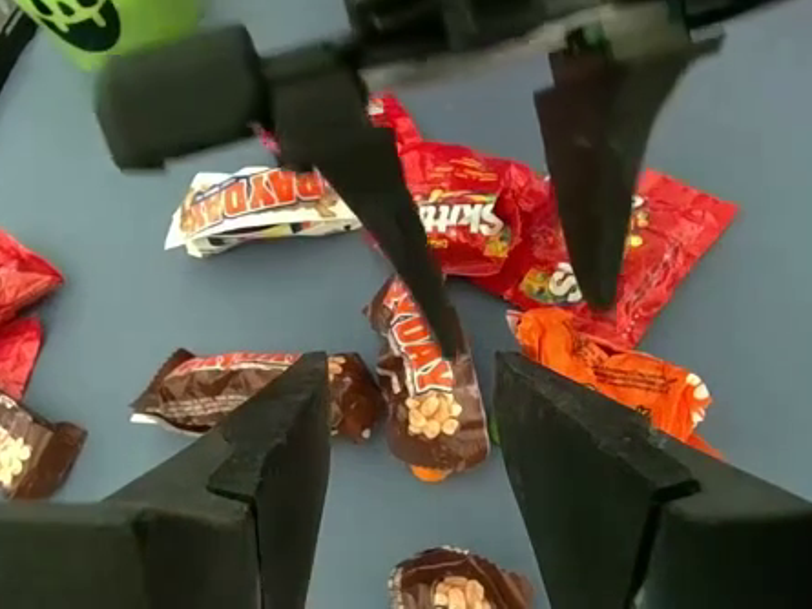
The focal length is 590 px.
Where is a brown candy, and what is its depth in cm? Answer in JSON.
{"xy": [446, 580], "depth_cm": 16.7}
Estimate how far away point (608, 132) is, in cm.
15.6
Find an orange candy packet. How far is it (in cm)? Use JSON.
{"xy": [655, 387], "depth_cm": 18.3}
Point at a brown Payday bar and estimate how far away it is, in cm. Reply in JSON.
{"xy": [15, 451], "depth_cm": 23.9}
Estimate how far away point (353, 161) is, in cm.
14.4
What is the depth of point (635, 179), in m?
0.164
